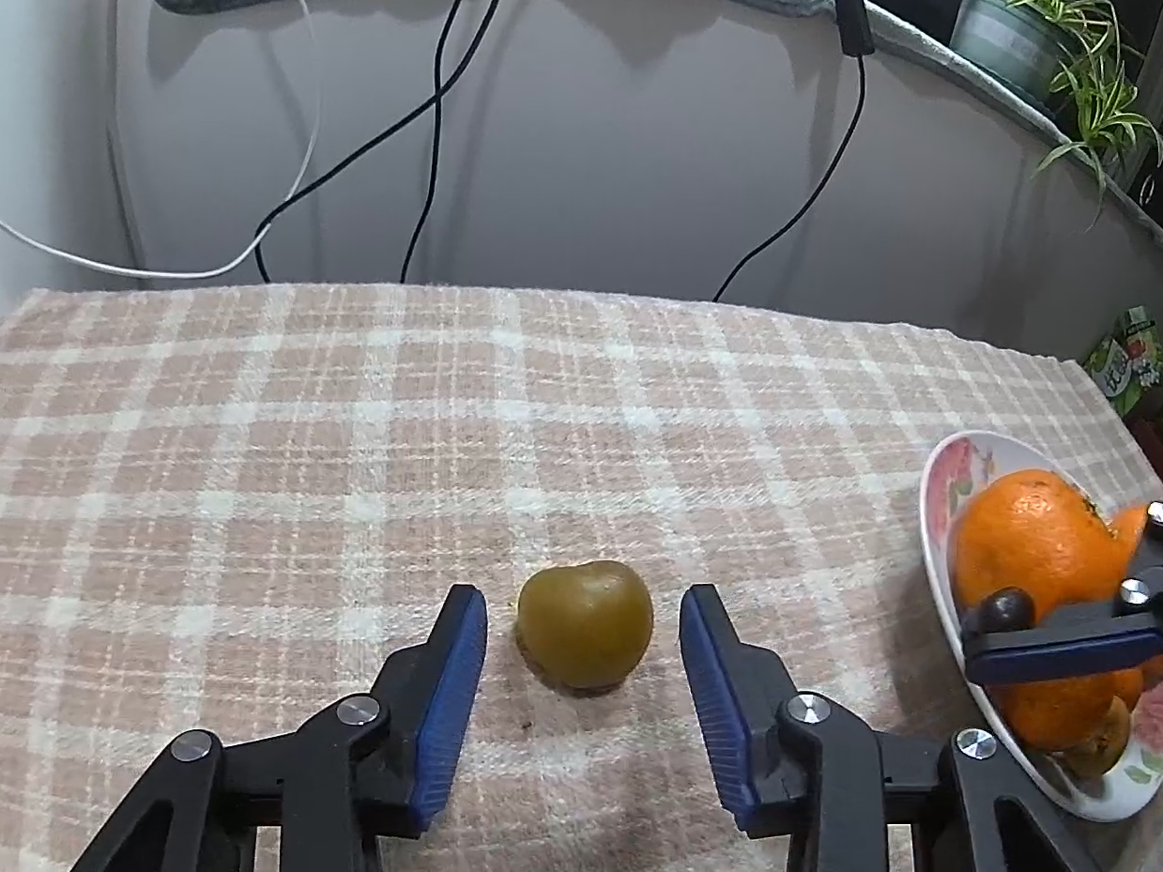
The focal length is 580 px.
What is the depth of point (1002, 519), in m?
0.156
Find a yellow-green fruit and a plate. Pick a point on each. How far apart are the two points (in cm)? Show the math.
Yellow-green fruit: at (587, 627), depth ≈ 12.9 cm
Plate: at (939, 486), depth ≈ 18.7 cm
Difference in the image plane ≈ 13.5 cm
Depth difference = 18.7 - 12.9 = 5.8 cm
Distance = √(difference in the image plane² + depth difference²) = √(13.5² + 5.8²) = 14.7 cm
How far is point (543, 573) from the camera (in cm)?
13.9
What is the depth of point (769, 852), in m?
0.118
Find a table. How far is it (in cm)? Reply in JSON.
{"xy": [221, 439], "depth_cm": 16.3}
